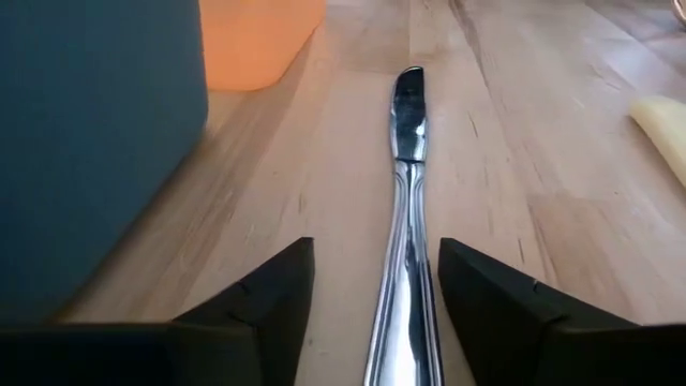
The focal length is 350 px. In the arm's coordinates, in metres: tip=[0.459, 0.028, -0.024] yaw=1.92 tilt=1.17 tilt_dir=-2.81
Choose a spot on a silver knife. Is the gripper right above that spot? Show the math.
Silver knife: at (407, 229)
Going straight down, the gripper lands at: (378, 256)
Gap right in the picture ≈ 0.009 m
Gap up in the picture ≈ 0.008 m
Picture right, in the arm's axes = (cos(yaw), sin(yaw)) = (cos(1.92), sin(1.92)) = (-0.342, 0.940)
Picture up, in the arm's axes = (-sin(yaw), cos(yaw)) = (-0.940, -0.342)
Move = gap right × picture right + gap up × picture up = 0.009 × (-0.342, 0.940) + 0.008 × (-0.940, -0.342) = (-0.011, 0.006) m
Goal = tip + move = (0.459, 0.028) + (-0.011, 0.006) = (0.448, 0.034) m
Distance to move = √((-0.011)² + 0.006²) = 0.013 m
Lined up (within 0.02 m)? 0.013 < 0.02, so yes
